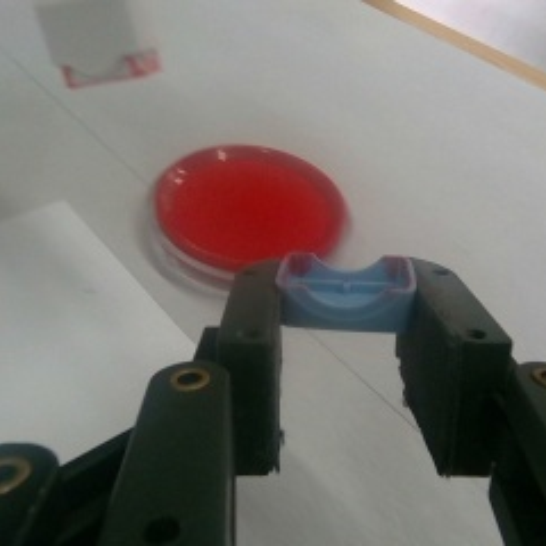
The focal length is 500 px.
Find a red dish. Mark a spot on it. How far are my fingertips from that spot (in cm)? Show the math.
Where the fingertips would meet: pixel (336, 301), depth ≈ 11.2 cm
Red dish: pixel (249, 208), depth ≈ 19.4 cm
Ahead = object depth − fingertip depth = 19.4 − 11.2 = 8.2 cm
Right of the fingertips ≈ -2.8 cm
Down from the fingertips ≈ -3.2 cm
Straight-line distance = √(ahead² + right² + down²) = √(8.2² + (-2.8)² + (-3.2)²) = 9.2 cm
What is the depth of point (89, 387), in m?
0.14
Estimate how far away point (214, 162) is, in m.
0.21
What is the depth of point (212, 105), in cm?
26.8
